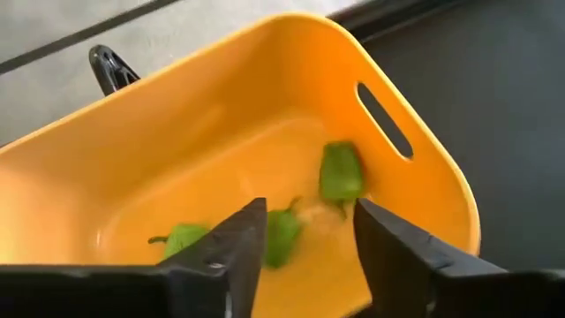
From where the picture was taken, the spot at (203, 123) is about 18.1 cm away.
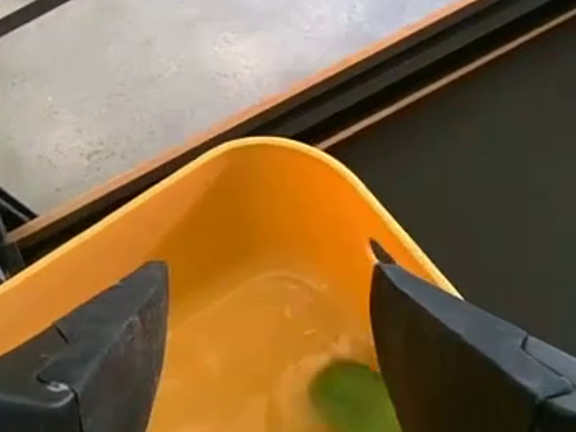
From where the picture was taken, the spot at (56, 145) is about 128.0 cm away.
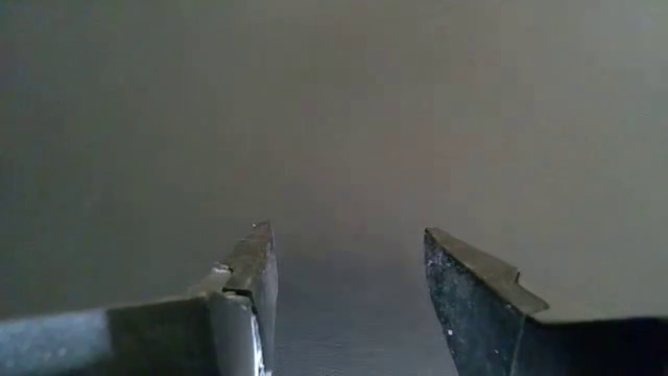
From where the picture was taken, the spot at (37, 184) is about 14.9 cm away.
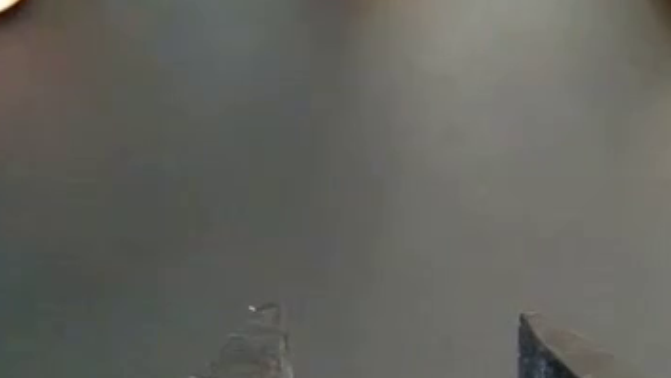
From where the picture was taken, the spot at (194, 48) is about 37.1 cm away.
